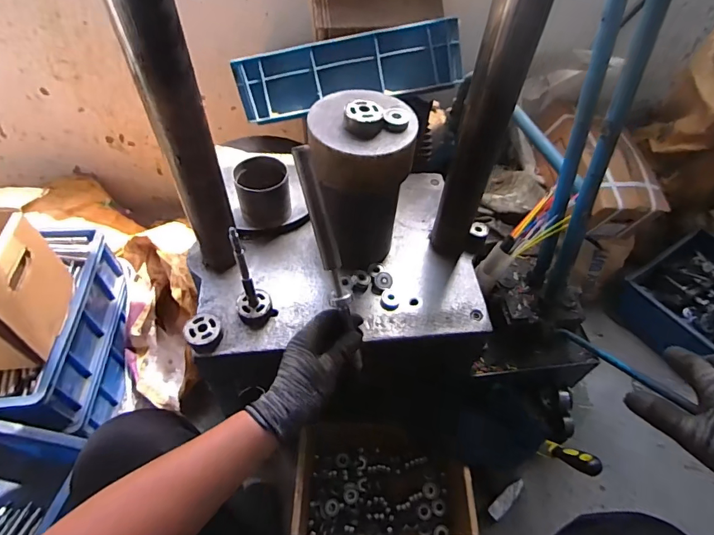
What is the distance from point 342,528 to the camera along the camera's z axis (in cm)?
82.1

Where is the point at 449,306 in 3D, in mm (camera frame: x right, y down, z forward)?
(153, 63, 689)

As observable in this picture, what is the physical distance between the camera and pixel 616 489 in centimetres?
89.9

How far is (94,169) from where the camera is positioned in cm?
121.8

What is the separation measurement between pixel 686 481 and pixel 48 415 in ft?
4.086

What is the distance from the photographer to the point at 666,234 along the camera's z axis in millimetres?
1160

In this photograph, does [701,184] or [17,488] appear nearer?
[17,488]

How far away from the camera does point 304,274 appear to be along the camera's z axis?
714 millimetres

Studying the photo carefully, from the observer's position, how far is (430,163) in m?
0.991

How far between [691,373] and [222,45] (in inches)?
42.65

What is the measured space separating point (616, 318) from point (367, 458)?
0.750 metres

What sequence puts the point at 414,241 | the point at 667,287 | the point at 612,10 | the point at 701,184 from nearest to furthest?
the point at 612,10
the point at 414,241
the point at 701,184
the point at 667,287

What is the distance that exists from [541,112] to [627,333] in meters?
0.640

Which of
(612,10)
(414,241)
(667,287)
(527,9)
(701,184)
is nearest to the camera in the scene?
(527,9)

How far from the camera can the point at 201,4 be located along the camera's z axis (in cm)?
93.6

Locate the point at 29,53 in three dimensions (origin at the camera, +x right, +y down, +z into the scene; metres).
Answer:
(-0.708, -0.466, 0.957)

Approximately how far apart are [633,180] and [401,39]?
703 mm

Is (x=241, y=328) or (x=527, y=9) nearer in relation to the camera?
(x=527, y=9)

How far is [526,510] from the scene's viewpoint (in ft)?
2.863

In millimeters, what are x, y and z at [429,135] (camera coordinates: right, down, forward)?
(170, -308, 976)

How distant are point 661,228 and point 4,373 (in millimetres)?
1538

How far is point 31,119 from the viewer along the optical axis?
3.581 ft

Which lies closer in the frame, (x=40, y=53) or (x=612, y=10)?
(x=612, y=10)
